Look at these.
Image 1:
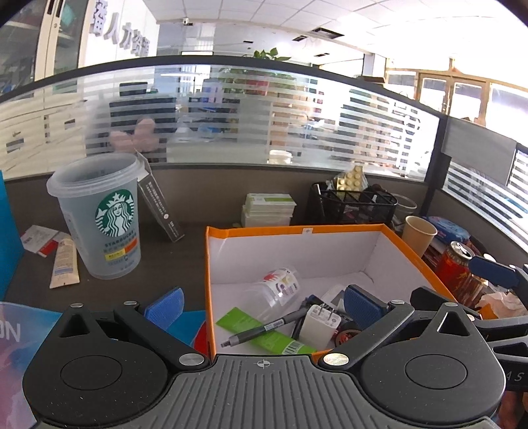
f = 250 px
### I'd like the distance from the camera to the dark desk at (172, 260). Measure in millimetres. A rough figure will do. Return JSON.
{"answer_mm": 404}

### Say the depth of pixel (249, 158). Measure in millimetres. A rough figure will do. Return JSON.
{"answer_mm": 484}

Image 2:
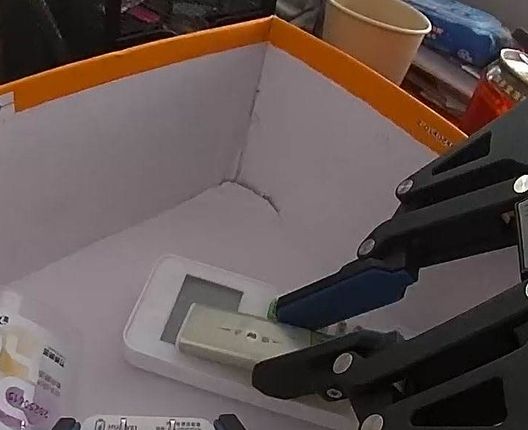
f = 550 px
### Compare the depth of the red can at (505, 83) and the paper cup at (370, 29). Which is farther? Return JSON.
{"answer": "paper cup"}

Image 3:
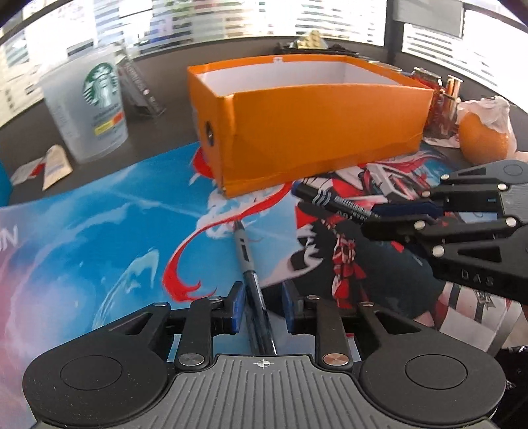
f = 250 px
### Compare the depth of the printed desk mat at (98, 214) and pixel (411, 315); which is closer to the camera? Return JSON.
{"answer": "pixel (411, 315)"}

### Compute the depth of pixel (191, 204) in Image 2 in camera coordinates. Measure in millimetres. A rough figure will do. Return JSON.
{"answer_mm": 296}

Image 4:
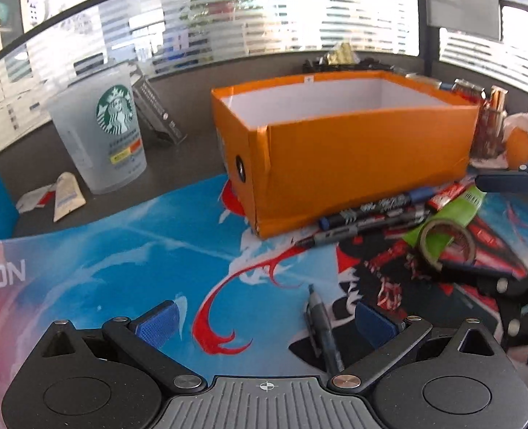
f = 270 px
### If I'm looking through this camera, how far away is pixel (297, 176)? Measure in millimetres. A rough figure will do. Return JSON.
{"answer_mm": 210}

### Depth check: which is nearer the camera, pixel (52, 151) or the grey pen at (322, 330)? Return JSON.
{"answer": "grey pen at (322, 330)"}

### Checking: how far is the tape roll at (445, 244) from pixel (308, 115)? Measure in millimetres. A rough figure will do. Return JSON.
{"answer_mm": 272}

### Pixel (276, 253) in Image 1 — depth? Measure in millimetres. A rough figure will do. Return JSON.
{"answer_mm": 354}

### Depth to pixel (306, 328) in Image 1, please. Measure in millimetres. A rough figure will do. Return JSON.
{"answer_mm": 272}

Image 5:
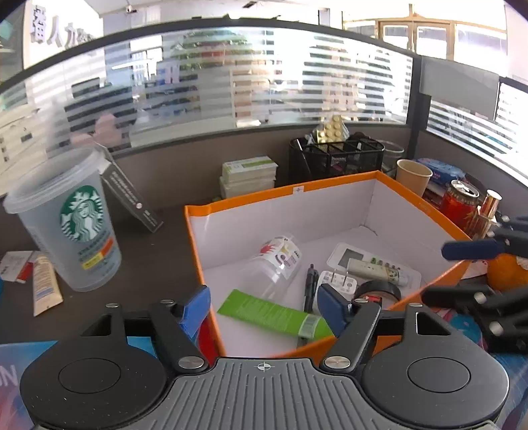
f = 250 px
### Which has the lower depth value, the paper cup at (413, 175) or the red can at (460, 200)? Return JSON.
{"answer": "red can"}

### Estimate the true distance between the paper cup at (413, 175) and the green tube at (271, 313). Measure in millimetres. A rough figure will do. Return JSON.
{"answer_mm": 346}

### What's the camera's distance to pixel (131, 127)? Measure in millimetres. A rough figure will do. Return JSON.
{"answer_mm": 372}

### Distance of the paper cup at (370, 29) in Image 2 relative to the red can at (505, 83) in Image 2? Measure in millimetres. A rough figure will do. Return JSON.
{"answer_mm": 97}

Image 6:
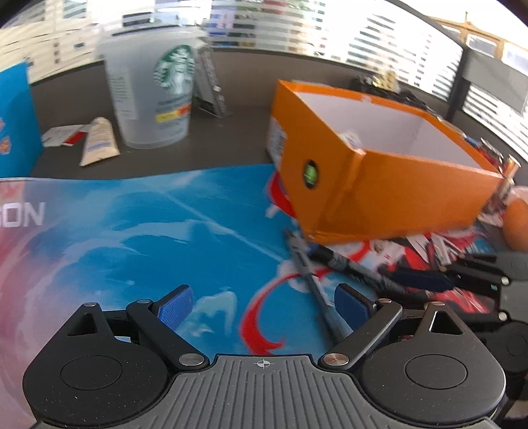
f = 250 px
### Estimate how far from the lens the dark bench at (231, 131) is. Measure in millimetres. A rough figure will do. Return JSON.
{"answer_mm": 381}

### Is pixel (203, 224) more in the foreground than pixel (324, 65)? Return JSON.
{"answer": true}

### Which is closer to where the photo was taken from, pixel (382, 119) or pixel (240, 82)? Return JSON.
{"answer": "pixel (382, 119)"}

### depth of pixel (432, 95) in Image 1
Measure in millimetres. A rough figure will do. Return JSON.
{"answer_mm": 3224}

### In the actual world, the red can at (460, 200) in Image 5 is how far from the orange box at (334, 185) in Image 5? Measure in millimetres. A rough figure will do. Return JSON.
{"answer_mm": 208}

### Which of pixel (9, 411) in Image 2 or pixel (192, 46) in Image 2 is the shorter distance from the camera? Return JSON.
{"answer": "pixel (9, 411) in Image 2"}

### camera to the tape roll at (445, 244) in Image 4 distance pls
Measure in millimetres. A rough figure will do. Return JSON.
{"answer_mm": 199}

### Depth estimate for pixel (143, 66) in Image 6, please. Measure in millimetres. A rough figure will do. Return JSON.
{"answer_mm": 228}

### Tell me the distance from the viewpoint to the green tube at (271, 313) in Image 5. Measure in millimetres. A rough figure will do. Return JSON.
{"answer_mm": 250}

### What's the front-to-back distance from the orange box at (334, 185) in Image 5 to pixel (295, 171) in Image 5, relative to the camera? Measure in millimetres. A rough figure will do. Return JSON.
{"answer_mm": 141}

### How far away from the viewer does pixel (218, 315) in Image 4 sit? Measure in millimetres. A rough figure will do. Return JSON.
{"answer_mm": 184}

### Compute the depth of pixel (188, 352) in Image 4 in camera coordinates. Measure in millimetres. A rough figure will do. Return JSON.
{"answer_mm": 161}

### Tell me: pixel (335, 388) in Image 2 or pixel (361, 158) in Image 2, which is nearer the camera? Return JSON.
{"answer": "pixel (335, 388) in Image 2"}

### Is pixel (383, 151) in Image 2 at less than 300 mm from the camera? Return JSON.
{"answer": true}

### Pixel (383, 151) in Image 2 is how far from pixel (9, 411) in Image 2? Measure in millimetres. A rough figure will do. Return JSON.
{"answer_mm": 184}

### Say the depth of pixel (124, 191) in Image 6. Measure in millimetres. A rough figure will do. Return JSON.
{"answer_mm": 247}

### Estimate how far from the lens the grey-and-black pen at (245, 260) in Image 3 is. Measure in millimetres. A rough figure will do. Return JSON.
{"answer_mm": 182}

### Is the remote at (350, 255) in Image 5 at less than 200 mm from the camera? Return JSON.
{"answer": false}

